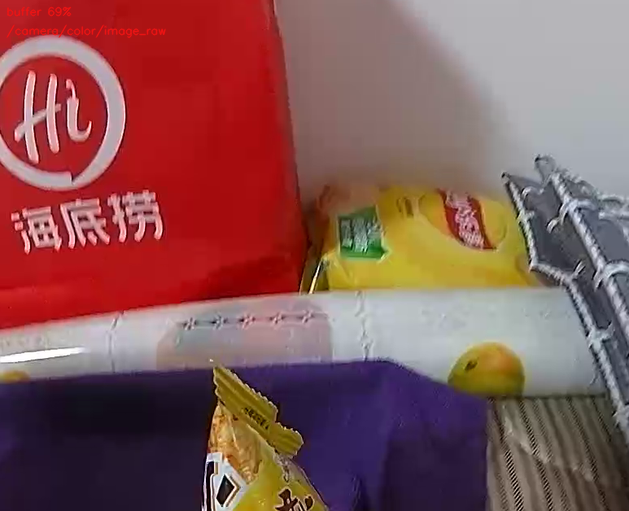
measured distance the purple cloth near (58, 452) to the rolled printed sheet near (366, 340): 17 centimetres
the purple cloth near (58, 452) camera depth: 22 centimetres
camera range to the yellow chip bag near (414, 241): 30 centimetres
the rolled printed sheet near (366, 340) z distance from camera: 23 centimetres
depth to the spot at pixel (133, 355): 23 centimetres
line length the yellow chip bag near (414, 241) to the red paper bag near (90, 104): 19 centimetres
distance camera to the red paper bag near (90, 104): 22 centimetres
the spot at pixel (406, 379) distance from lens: 21 centimetres
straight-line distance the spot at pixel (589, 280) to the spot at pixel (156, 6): 23 centimetres
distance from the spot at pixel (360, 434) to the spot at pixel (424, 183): 21 centimetres
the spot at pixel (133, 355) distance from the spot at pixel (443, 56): 27 centimetres
